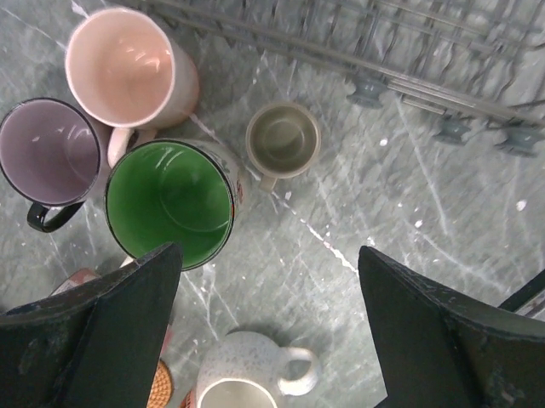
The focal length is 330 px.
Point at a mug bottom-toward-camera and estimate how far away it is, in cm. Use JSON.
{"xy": [174, 190], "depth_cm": 34.6}
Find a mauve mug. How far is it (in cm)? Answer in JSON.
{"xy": [54, 146], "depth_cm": 31.2}
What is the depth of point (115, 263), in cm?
37.9
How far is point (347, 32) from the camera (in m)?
0.322
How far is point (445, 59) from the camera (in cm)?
32.2
